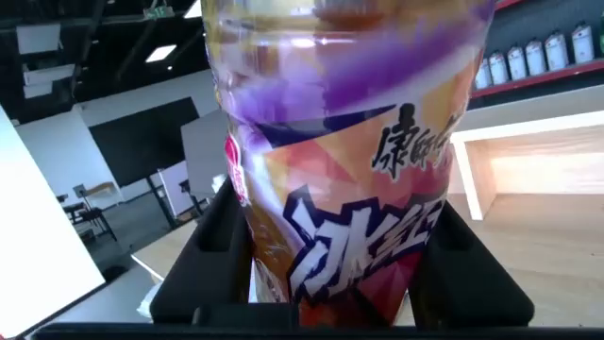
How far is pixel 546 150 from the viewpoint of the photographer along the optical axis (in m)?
0.438

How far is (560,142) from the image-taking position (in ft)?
1.385

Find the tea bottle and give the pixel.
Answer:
[344,161]

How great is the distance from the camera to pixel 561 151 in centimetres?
42.7

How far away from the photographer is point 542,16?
1.532 meters

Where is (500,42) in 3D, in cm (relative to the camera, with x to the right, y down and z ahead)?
(109.8, -71.8, 169.5)

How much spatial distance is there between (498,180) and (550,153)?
0.084 m

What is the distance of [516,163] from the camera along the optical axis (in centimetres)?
47.2

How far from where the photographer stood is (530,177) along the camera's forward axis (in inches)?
18.46

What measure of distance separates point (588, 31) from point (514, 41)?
0.328m

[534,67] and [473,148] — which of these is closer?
[473,148]

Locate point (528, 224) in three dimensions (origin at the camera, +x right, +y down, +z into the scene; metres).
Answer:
(0.309, 0.072, 0.421)

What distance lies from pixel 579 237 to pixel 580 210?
0.063 meters

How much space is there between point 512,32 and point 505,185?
1.594 meters

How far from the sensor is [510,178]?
489mm

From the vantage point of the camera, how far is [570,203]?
1.405ft
